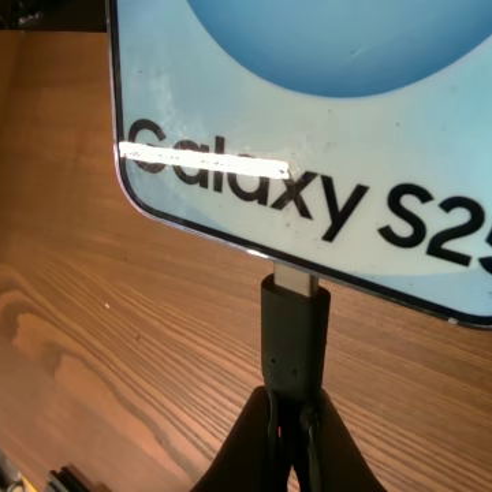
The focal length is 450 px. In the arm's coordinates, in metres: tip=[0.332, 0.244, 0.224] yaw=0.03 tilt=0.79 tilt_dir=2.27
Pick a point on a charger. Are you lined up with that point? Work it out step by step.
Charger: pixel (294, 336)
Spot straight below the gripper: (480, 350)
Error right in the picture ≈ 0.008 m, ignoring height (the point only appears left of the landing spot because of the viewpoint)
Error up in the picture ≈ 0.016 m
Picture right, in the arm's axes = (cos(yaw), sin(yaw)) = (cos(0.03), sin(0.03)) = (1.000, 0.030)
Picture up, in the arm's axes = (-sin(yaw), cos(yaw)) = (-0.030, 1.000)
Move = error right · picture right + error up · picture up = 0.008 · (1.000, 0.030) + 0.016 · (-0.030, 1.000) = (0.008, 0.016) m
New position = tip + move = (0.332, 0.244) + (0.008, 0.016) = (0.340, 0.260) m
Length of the move = √(0.008² + 0.016²) = 0.018 m
Lined up (within 0.02 m)? 0.018 < 0.02, so yes
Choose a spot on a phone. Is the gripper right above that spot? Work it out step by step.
Phone: pixel (379, 110)
Spot straight below the gripper: (480, 350)
Error right in the picture ≈ 0.034 m, ignoring height (the point only appears left of the landing spot because of the viewpoint)
Error up in the picture ≈ 0.045 m
Picture right, in the arm's axes = (cos(yaw), sin(yaw)) = (cos(0.03), sin(0.03)) = (1.000, 0.030)
Picture up, in the arm's axes = (-sin(yaw), cos(yaw)) = (-0.030, 1.000)
Move = error right · picture right + error up · picture up = 0.034 · (1.000, 0.030) + 0.045 · (-0.030, 1.000) = (0.033, 0.046) m
New position = tip + move = (0.332, 0.244) + (0.033, 0.046) = (0.365, 0.290) m
Length of the move = √(0.033² + 0.046²) = 0.057 m
Lined up (within 0.02 m)? 0.057 ≥ 0.02, so no
